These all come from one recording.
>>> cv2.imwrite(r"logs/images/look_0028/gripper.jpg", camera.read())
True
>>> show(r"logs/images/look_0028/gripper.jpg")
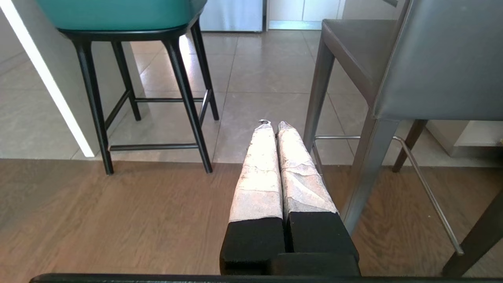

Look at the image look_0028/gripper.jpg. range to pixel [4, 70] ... 173 cm
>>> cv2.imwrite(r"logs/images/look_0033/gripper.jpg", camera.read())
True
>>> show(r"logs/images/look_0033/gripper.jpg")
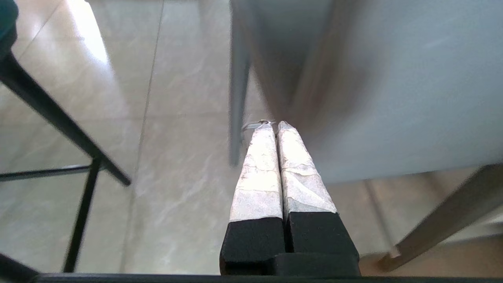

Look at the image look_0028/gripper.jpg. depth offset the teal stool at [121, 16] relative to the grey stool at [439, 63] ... 30 cm
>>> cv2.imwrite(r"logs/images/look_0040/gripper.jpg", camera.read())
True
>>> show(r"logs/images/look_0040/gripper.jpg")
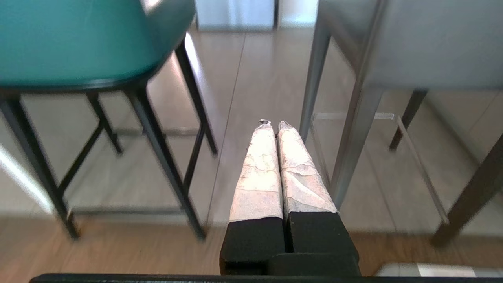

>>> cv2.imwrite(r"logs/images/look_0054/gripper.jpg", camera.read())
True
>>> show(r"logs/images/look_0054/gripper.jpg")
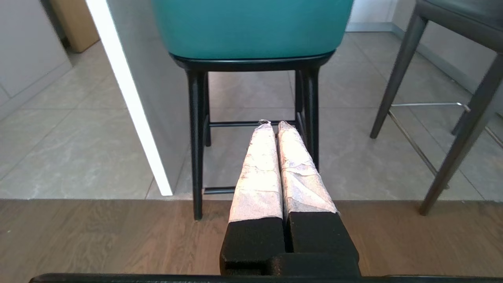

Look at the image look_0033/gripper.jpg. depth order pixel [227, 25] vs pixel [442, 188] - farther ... pixel [227, 25]
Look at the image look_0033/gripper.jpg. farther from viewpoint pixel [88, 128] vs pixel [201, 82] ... pixel [201, 82]
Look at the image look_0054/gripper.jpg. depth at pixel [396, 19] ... 214 cm
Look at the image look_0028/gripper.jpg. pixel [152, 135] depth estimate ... 121 cm
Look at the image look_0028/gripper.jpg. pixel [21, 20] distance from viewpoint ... 74 cm
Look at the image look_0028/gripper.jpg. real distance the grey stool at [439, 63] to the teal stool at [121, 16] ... 68 cm
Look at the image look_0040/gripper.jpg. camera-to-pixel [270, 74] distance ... 155 cm
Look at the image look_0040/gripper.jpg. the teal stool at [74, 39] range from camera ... 35 cm
